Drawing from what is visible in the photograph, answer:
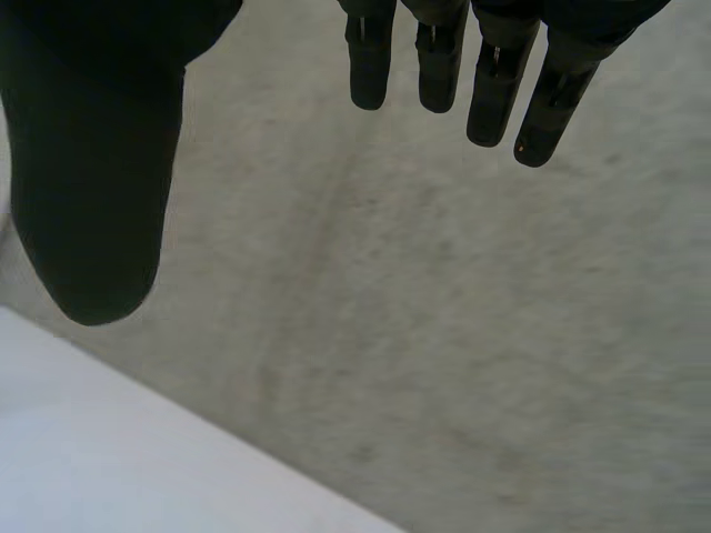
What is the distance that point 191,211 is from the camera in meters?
0.737

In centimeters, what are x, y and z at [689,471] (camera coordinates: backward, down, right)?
(-55.2, 26.6, 43.0)

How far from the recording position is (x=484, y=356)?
2.024 ft

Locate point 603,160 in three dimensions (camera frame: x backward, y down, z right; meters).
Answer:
(-0.598, -0.141, 0.347)

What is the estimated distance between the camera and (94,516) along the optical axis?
42.8 centimetres

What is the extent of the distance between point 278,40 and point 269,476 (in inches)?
26.83

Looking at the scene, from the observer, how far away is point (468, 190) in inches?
25.08

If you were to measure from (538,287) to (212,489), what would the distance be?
502mm

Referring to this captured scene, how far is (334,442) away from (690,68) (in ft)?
2.357

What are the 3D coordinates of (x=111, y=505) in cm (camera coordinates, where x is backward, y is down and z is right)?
(-45.0, 25.3, -24.9)

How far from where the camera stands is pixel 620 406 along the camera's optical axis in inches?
22.60

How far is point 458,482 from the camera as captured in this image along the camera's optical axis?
0.614 meters

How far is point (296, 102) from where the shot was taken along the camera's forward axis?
0.708m

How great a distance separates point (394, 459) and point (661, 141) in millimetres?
575

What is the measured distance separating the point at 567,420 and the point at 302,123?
58.4 centimetres

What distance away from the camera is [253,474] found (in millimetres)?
609

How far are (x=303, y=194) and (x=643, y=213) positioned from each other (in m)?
0.483

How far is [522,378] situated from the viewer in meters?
0.604
